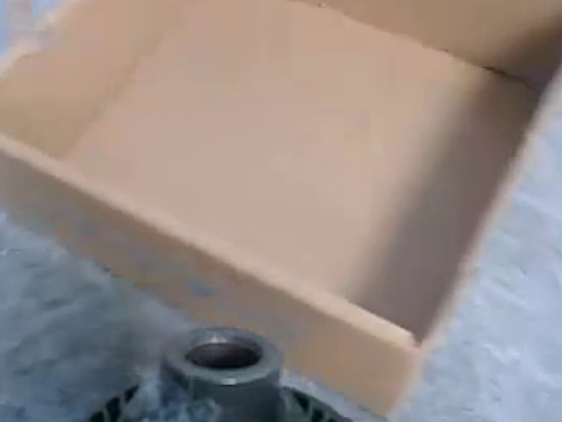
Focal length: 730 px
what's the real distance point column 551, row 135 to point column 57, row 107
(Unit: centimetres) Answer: From point column 551, row 135 to point column 57, row 107 it is 17.9 centimeters.
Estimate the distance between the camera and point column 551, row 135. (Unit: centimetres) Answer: The photo places point column 551, row 135 at a depth of 27.6 centimeters.
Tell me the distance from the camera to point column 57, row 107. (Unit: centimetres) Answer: From the lens, point column 57, row 107 is about 26.0 centimeters away.
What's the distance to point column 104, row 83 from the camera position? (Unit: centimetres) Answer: The depth at point column 104, row 83 is 27.8 centimeters.
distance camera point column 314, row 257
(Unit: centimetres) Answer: From the lens, point column 314, row 257 is about 24.8 centimeters away.
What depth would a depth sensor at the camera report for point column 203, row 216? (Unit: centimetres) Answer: The estimated depth of point column 203, row 216 from the camera is 25.7 centimeters.
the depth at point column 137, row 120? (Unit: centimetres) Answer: The depth at point column 137, row 120 is 28.3 centimeters.
